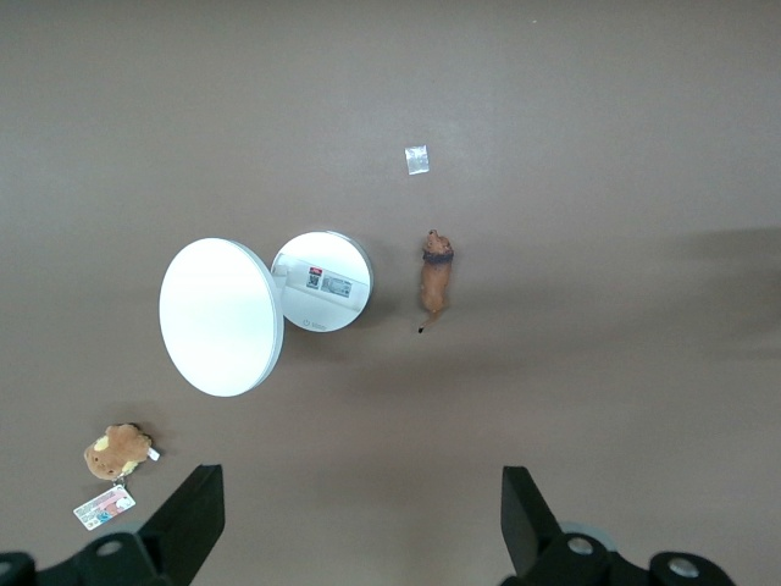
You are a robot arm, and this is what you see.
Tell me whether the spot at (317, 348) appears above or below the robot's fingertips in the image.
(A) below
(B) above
(B) above

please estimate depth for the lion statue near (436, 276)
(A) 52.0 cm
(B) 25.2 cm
(A) 52.0 cm

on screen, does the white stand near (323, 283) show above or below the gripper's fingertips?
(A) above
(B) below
(A) above

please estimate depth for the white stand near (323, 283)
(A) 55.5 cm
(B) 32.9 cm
(A) 55.5 cm

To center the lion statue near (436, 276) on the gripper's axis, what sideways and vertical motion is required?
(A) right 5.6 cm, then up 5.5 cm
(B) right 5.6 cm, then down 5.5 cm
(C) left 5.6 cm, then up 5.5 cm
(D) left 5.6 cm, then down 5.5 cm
(A) right 5.6 cm, then up 5.5 cm

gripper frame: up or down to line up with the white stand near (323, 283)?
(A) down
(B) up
(B) up

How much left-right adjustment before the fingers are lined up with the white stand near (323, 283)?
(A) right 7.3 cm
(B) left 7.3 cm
(B) left 7.3 cm

